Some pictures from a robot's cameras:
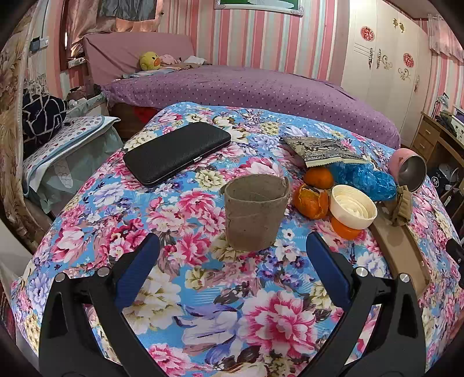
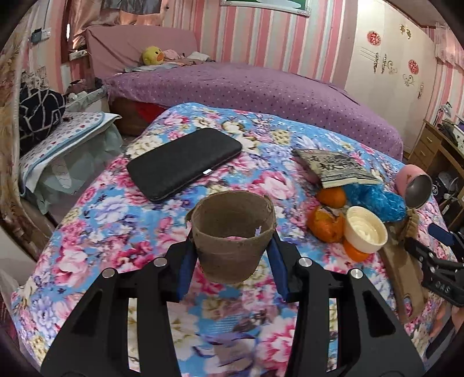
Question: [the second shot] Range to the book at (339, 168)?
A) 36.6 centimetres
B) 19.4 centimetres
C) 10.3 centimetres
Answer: B

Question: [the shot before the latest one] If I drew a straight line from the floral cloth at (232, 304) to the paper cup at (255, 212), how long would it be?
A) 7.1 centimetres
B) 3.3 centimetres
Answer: A

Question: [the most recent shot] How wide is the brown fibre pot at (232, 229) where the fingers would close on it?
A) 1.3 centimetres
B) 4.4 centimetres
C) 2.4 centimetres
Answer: B

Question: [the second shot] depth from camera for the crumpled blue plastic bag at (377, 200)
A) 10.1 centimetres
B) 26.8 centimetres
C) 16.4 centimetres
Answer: C

